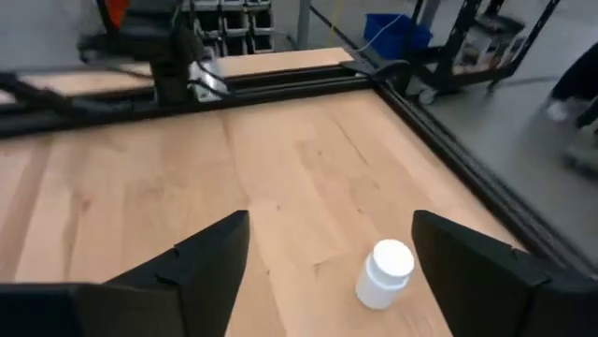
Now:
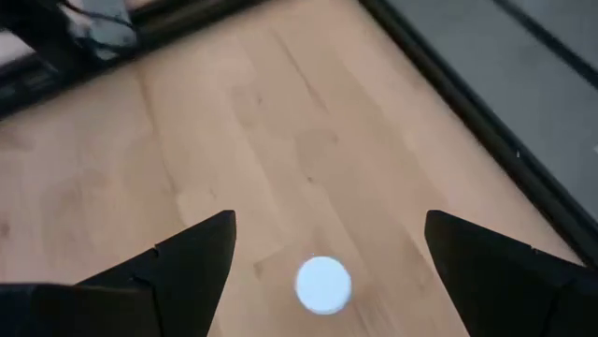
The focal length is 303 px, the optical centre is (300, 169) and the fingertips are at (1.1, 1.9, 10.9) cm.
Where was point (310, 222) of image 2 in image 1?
[360, 240]
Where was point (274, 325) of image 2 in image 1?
[329, 316]
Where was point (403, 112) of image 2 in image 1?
[427, 179]
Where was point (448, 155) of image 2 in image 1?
[463, 212]
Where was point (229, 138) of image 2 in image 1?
[294, 173]
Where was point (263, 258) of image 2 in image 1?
[322, 261]
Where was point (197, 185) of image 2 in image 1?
[266, 201]
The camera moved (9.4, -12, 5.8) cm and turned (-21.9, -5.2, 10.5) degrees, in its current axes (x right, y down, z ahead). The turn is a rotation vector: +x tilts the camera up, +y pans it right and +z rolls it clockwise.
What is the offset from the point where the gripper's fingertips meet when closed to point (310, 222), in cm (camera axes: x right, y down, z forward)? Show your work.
Match in image 1: (360, 240)
Lens distortion: small
With the camera's turn undone = (360, 240) rotated by (21.9, 5.2, -10.5) degrees = (390, 108)
Parallax in y = 108 − 222 = -114 px
Pixels from centre = 108 − 169 = -61 px
Depth = (focal length × move down − pixels from centre × move ahead) / parallax = (303 × (-12) − (-61) × 5.8) / (-114) = (-3636 − (-353.8)) / (-114) = -3282.2 / (-114) = 28.8 cm
Right of the camera = (x − centre x) × depth / focal length = (310 − 300) × 28.8 / 303 = 1.0 cm
Down from the camera = (y − centre y) × depth / focal length = (222 − 169) × 28.8 / 303 = 5.0 cm
From the fingertips = (right, down, depth) − fingertips = (1.0, 5.0, 28.8) − (1.1, 1.9, 10.9) = (-0.1, 3.1, 17.9) cm
Between the fingers? no
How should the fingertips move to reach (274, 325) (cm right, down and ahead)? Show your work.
Match in image 1: (329, 316)
Lens distortion: small
With the camera's turn undone = (329, 316) rotated by (21.9, 5.2, -10.5) degrees = (367, 182)
Parallax in y = 182 − 325 = -143 px
Pixels from centre = 182 − 169 = 13 px
Depth = (focal length × move down − pixels from centre × move ahead) / parallax = (303 × (-12) − 13 × 5.8) / (-143) = (-3636 − 75.4) / (-143) = -3711.4 / (-143) = 26.0 cm
Right of the camera = (x − centre x) × depth / focal length = (274 − 300) × 26.0 / 303 = -2.2 cm
Down from the camera = (y − centre y) × depth / focal length = (325 − 169) × 26.0 / 303 = 13.4 cm
From the fingertips = (right, down, depth) − fingertips = (-2.2, 13.4, 26.0) − (1.1, 1.9, 10.9) = (-3.3, 11.5, 15.1) cm
Between the fingers? no
